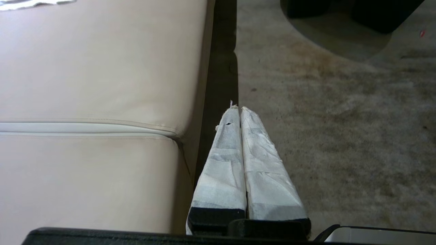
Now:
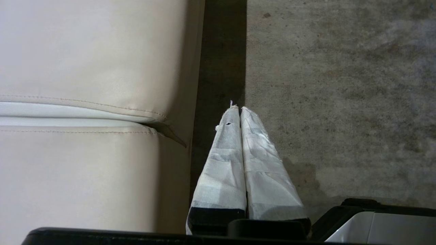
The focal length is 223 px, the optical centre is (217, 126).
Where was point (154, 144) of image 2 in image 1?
[175, 149]
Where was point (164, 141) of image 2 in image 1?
[180, 155]
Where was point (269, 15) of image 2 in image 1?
[255, 89]
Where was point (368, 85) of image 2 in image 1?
[339, 141]
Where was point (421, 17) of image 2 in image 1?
[370, 93]
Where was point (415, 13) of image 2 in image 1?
[365, 90]
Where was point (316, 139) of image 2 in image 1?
[302, 186]
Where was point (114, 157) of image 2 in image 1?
[148, 154]
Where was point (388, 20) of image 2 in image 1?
[346, 94]
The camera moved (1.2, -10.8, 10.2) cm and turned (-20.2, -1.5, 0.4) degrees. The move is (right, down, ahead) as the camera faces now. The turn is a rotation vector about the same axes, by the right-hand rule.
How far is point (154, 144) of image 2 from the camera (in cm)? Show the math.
Same point in image 1: (175, 149)
Lens distortion: small
Corrected for the turn = (175, 149) rotated by (20.2, 1.5, -0.4) degrees = (180, 69)
Disparity in y = 69 − 144 = -75 px
Pixels from centre = 69 − 126 = -57 px
Depth = (focal length × move down − pixels from centre × move ahead) ÷ disparity = (223 × (-10.8) − (-57) × 10.2) ÷ (-75) = (-2408.4 − (-581.4)) ÷ (-75) = -1827 ÷ (-75) = 24.4 cm
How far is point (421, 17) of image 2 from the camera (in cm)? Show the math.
Same point in image 1: (370, 93)
Lens distortion: small
Corrected for the turn = (370, 93) rotated by (20.2, 1.5, -0.4) degrees = (399, 1)
Disparity in x = 399 − 421 = -22 px
Pixels from centre = 399 − 217 = 182 px
Depth = (focal length × move right − pixels from centre × move ahead) ÷ disparity = (223 × 1.2 − 182 × 10.2) ÷ (-22) = (267.6 − 1856.4) ÷ (-22) = -1588.8 ÷ (-22) = 72.2 cm
